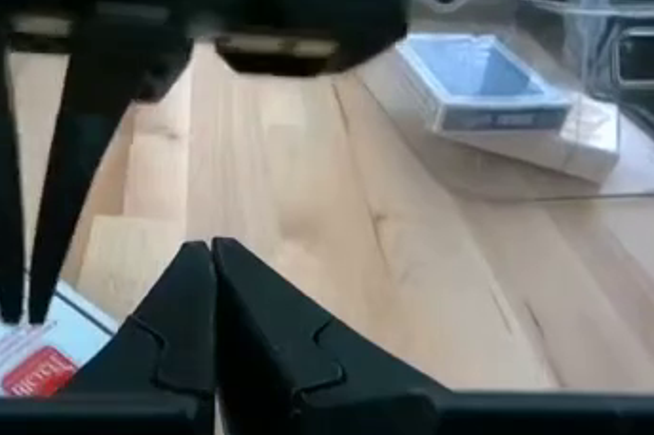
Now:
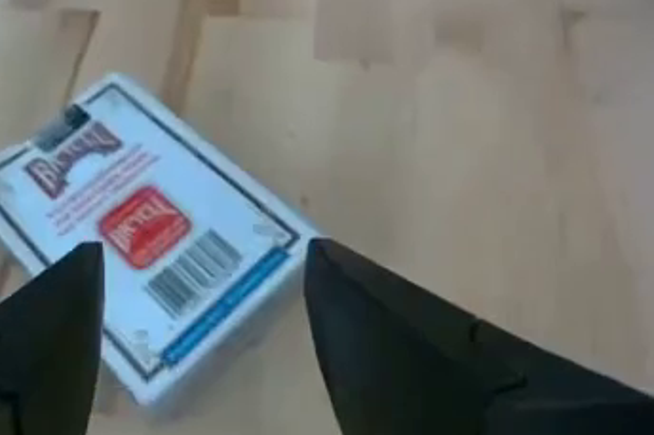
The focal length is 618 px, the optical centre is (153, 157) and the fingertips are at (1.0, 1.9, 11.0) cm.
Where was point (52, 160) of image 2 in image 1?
out of view
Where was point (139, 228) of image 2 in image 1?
[40, 383]
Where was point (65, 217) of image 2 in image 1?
out of view
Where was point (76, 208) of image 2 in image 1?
out of view
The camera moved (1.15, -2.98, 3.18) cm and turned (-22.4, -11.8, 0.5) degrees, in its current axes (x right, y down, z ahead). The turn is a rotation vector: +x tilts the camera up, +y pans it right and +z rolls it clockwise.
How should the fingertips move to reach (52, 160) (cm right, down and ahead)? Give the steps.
Same point in image 1: out of view, so can't triangulate
Depth ≈ 19.3 cm
Right of the camera = (x - centre x) · depth / focal length = (52 - 153) · 19.3 / 618 = -3.2 cm
Down from the camera = (y - centre y) · depth / focal length = (160 - 157) · 19.3 / 618 = 0.1 cm
From the fingertips = (right, down, depth) - fingertips = (-3.2, 0.1, 19.3) - (1.0, 1.9, 11.0) = (-4.2, -1.8, 8.3) cm
Between the fingers? no
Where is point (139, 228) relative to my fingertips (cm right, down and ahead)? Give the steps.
Same point in image 1: (40, 383)
Lens distortion: small
Corrected for the turn = (40, 383) rotated by (22.4, 11.8, -0.5) degrees = (174, 130)
Disparity in y = 130 - 228 = -98 px
Pixels from centre = 130 - 157 = -27 px
Depth = (focal length · move down - pixels from centre · move ahead) / disparity = (618 · (-2.98) - (-27) · 3.18) / (-98) = (-1841.64 - (-85.86)) / (-98) = -1755.78 / (-98) = 17.9 cm
Right of the camera = (x - centre x) · depth / focal length = (139 - 153) · 17.9 / 618 = -0.4 cm
Down from the camera = (y - centre y) · depth / focal length = (228 - 157) · 17.9 / 618 = 2.1 cm
From the fingertips = (right, down, depth) - fingertips = (-0.4, 2.1, 17.9) - (1.0, 1.9, 11.0) = (-1.4, 0.2, 6.9) cm
Between the fingers? no
